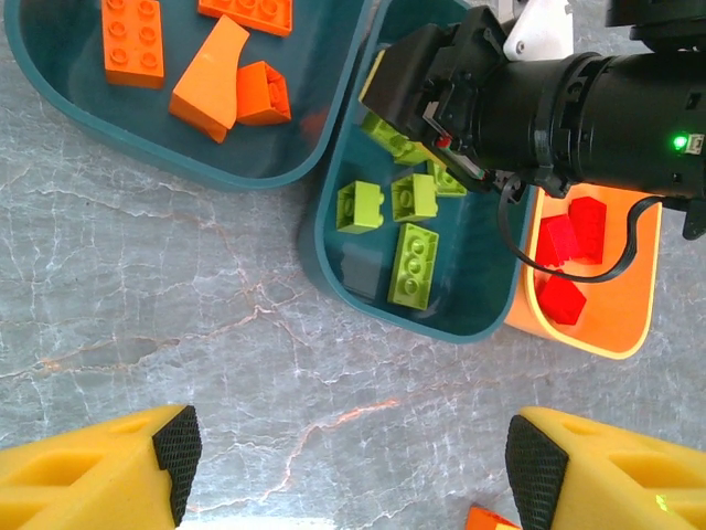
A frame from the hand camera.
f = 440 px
The actual length of the lime green lego near 417,243 is close to 2.6 inches.
The orange brick near 134,52 lies at roughly 10.0 inches from the camera.
The 3D distance between the orange tub near 611,330 and the lime green lego near 417,243 comes to 8.6 inches.
